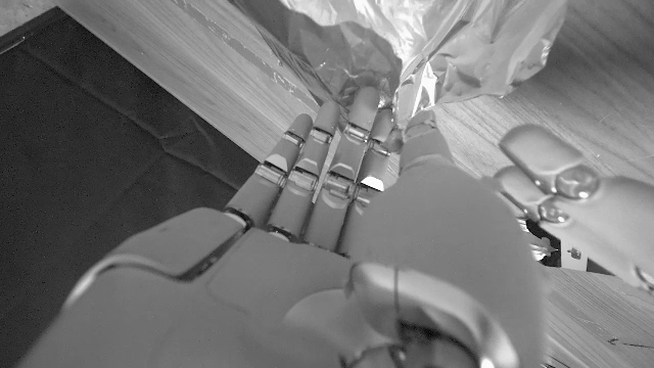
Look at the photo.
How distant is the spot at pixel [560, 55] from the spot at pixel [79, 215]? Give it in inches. 27
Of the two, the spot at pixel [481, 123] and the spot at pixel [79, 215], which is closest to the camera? spot at pixel [481, 123]
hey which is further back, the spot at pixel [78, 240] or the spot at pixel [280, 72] spot at pixel [78, 240]
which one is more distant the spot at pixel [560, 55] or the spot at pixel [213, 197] spot at pixel [213, 197]
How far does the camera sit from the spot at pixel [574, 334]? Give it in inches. 15
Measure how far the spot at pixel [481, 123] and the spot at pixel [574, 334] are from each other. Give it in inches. 17
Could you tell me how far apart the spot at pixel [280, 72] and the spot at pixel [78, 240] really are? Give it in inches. 18
